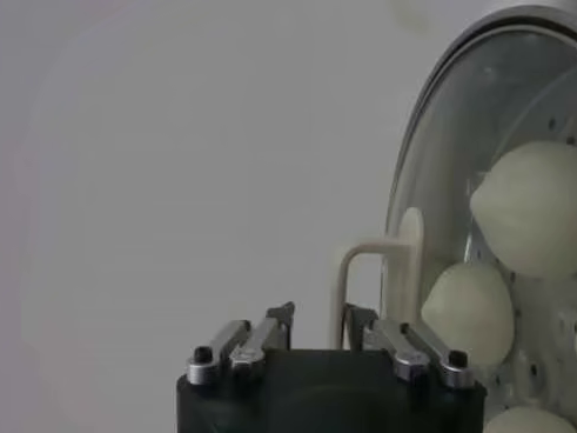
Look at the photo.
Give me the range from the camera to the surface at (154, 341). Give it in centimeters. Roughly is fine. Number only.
56

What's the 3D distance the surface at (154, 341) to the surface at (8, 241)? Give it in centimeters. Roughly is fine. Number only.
25

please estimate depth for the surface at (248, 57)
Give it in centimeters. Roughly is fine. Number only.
54

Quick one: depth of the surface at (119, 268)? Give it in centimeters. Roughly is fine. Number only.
56

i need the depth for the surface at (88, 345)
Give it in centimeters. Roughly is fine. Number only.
56

